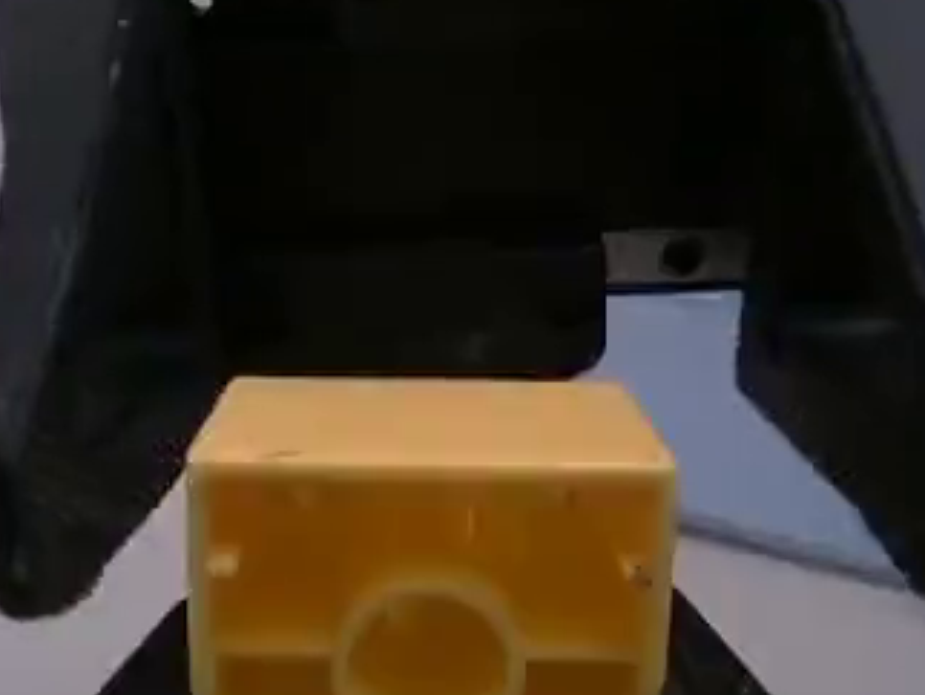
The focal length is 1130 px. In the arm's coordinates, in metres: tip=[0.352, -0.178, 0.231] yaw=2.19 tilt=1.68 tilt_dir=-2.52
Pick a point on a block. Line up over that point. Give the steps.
Block: pixel (432, 650)
Going straight down, the gripper lands at: (429, 650)
Error right in the picture ≈ 0.000 m
Error up in the picture ≈ -0.016 m
Picture right, in the arm's axes = (cos(yaw), sin(yaw)) = (cos(2.19), sin(2.19)) = (-0.580, 0.814)
Picture up, in the arm's axes = (-sin(yaw), cos(yaw)) = (-0.814, -0.580)
Move = error right · picture right + error up · picture up = 0.000 · (-0.580, 0.814) + (-0.016) · (-0.814, -0.580) = (0.013, 0.009) m
Goal = tip + move = (0.352, -0.178) + (0.013, 0.009) = (0.365, -0.169) m
Length of the move = √(0.013² + 0.009²) = 0.016 m
Lined up to begin with (within 0.02 m)? 0.016 < 0.02, so yes
